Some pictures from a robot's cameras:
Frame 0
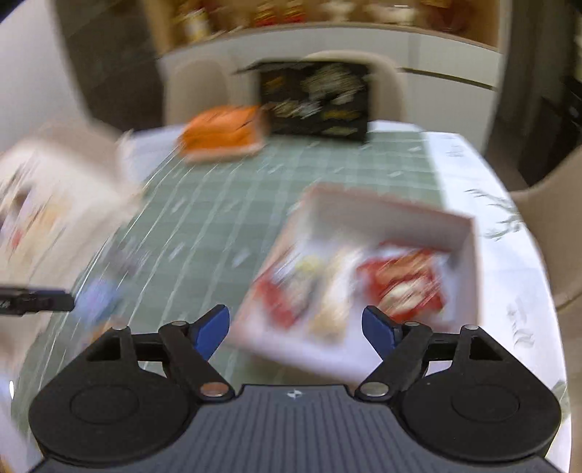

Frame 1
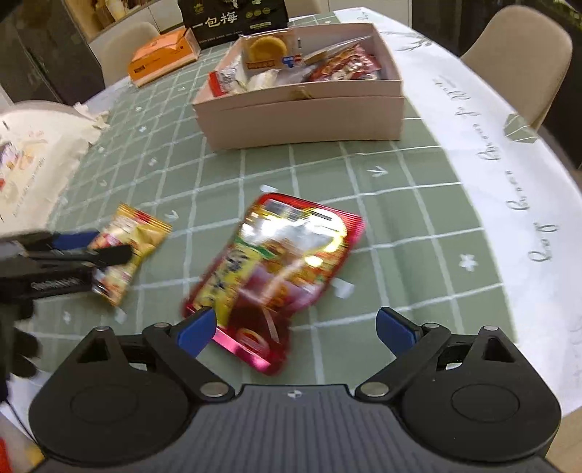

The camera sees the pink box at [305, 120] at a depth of 9.0 in.
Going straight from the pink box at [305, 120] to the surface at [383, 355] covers 7.9 in.
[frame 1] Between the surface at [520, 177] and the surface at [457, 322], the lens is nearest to the surface at [457, 322].
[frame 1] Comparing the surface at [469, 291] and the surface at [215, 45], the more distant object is the surface at [215, 45].
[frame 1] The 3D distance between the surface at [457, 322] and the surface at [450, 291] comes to 0.9 in.
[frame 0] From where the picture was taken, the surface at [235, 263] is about 12.6 in away.
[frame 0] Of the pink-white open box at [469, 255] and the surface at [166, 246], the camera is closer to the pink-white open box at [469, 255].
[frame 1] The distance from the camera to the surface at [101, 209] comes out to 10.9 in.
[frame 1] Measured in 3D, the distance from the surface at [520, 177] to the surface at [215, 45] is 24.8 in.
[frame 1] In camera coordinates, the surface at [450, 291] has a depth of 6.4 in.
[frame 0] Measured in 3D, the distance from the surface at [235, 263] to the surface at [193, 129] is 11.5 in.
